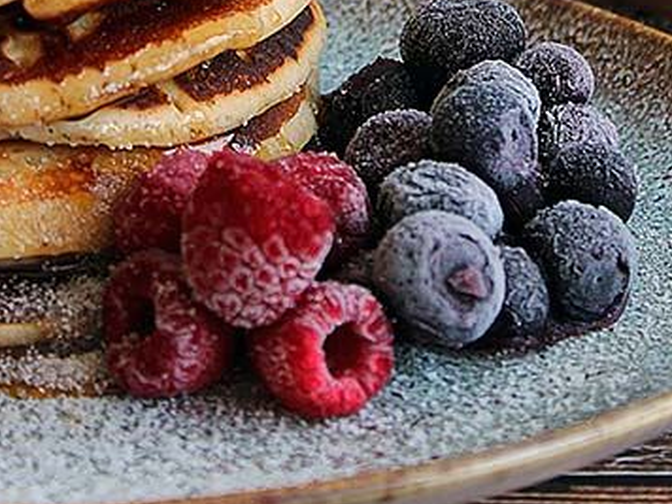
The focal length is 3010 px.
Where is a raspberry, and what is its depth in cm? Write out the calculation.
Pixel: (252, 238)
Endpoints: (248, 155), (255, 323)
Apparent span = √((255 - 248)² + (323 - 155)²) = 168 px
Physical span ≈ 2.1 cm
Depth = focal length · physical span / apparent span = 3010 · 2.1 / 168 = 37.6 cm
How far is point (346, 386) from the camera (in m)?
0.382
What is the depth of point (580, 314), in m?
0.400
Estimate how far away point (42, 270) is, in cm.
40.8
